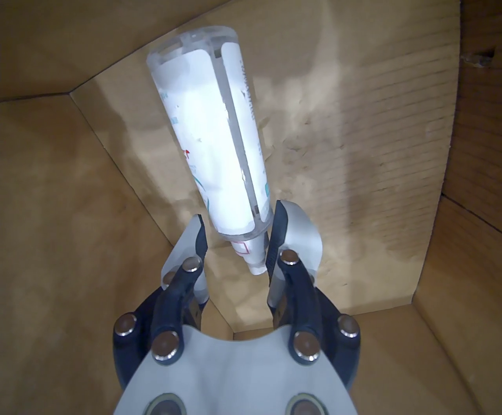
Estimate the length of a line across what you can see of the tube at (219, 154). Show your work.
Physical size ≈ 3.4 cm
Edge pixels: (188, 166), (259, 139)
Size in pixels = √((259 − 188)² + (166 − 139)²) = 76 px
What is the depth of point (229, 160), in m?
0.080
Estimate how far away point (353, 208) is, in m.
0.142
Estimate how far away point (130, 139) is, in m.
0.119
